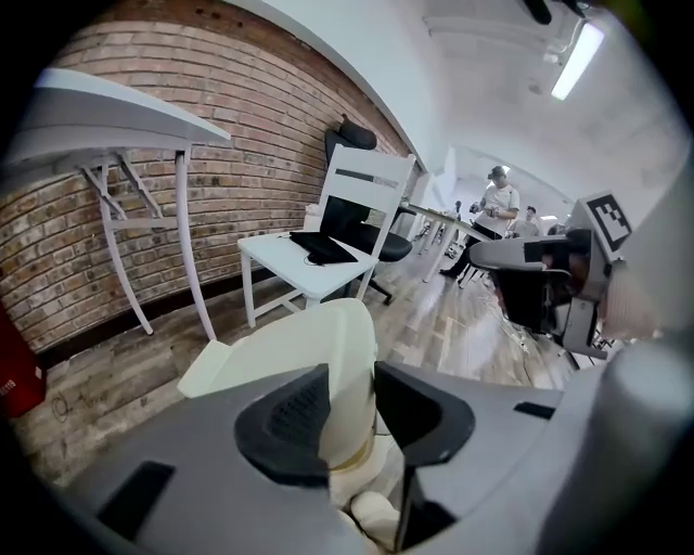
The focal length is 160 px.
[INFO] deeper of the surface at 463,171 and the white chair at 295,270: The surface at 463,171
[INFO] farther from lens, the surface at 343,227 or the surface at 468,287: The surface at 468,287
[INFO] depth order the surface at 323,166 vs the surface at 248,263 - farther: The surface at 323,166
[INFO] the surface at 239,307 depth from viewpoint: 76.9 centimetres
